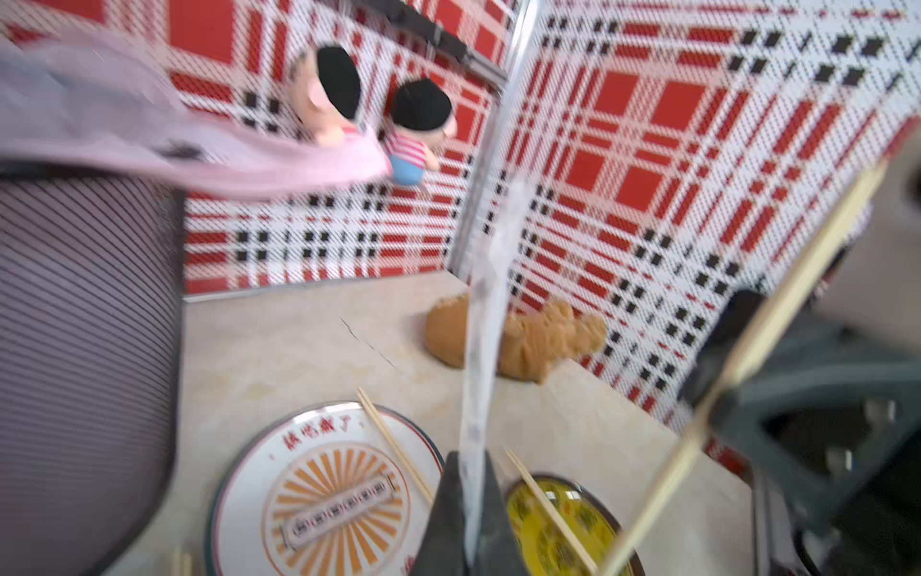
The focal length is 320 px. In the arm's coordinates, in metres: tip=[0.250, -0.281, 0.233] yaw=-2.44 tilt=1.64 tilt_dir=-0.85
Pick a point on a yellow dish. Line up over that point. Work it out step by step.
Yellow dish: at (548, 555)
Spot straight below the gripper: below the picture
Offset right in the picture: about 0.157 m
Offset up in the picture: about 0.130 m
Picture right, in the arm's axes = (cos(yaw), sin(yaw)) = (cos(-2.44), sin(-2.44)) = (-0.764, -0.645)
Picture up, in the arm's axes = (-sin(yaw), cos(yaw)) = (0.645, -0.764)
Move = offset right * picture right + offset up * picture up = 0.157 * (-0.764, -0.645) + 0.130 * (0.645, -0.764) = (-0.036, -0.201) m
New position = tip + move = (0.250, -0.281) + (-0.036, -0.201) = (0.214, -0.482) m
Distance to move = sqrt((-0.036)^2 + (-0.201)^2) = 0.204 m
Lined up before moving (within 0.02 m)? 0.204 >= 0.02, so no
